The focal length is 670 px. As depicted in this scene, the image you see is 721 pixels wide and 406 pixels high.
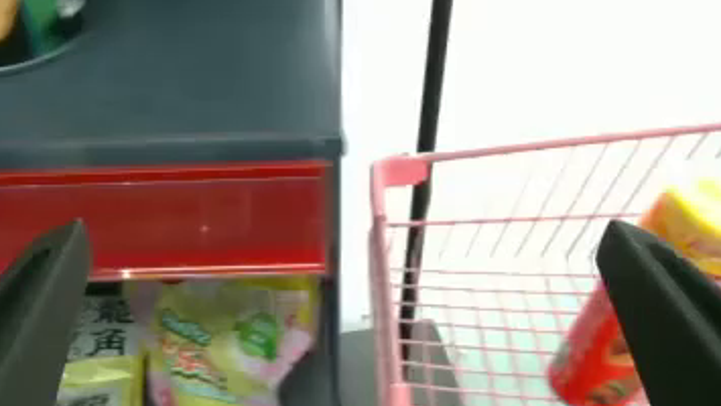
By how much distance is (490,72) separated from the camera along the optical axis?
6.771ft

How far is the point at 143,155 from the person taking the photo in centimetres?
21.1

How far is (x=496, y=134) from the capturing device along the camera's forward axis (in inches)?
72.38

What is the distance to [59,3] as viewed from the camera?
24.2 cm

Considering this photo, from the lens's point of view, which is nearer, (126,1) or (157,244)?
(157,244)

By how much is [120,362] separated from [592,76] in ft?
5.882

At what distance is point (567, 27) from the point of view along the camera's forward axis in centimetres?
224.4

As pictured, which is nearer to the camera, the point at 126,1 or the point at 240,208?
the point at 240,208

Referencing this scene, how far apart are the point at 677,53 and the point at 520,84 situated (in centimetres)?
51.0

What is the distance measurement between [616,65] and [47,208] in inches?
82.99

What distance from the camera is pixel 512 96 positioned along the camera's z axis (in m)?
1.971

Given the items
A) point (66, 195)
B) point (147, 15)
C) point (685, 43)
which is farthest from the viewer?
point (685, 43)

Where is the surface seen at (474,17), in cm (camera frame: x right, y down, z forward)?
(35.8, -59.7, 227.6)

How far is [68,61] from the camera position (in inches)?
9.94

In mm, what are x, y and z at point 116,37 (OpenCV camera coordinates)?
(-100, -68, 270)

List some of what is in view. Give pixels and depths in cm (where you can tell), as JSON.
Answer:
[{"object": "pink cart", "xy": [392, 307]}, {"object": "red can", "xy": [594, 360], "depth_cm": 47.7}]

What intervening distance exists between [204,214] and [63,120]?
59 mm

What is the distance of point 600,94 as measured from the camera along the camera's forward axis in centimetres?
199.2
